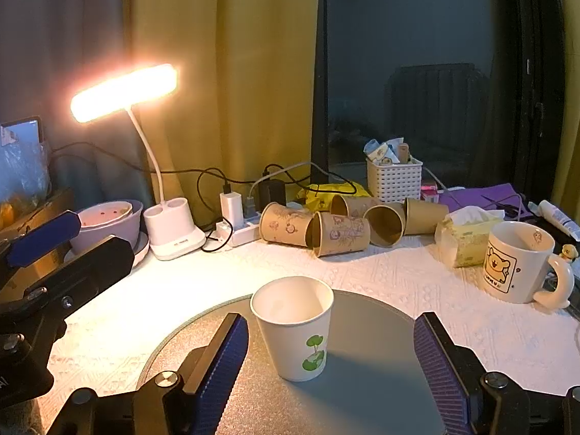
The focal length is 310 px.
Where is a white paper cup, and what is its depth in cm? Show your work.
Location: (290, 309)
Opposite edges: (283, 278), (320, 373)
Size in the image = sqrt((320 - 283)^2 + (373 - 278)^2) = 102 px
Physical size: about 9.7 cm
Depth = focal length * physical size / size in the image = 310 * 9.7 / 102 = 29.5 cm
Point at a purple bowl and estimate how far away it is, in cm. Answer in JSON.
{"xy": [126, 228], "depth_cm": 43.7}
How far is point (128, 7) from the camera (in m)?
0.332
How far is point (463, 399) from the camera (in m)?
0.069
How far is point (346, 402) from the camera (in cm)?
24.9
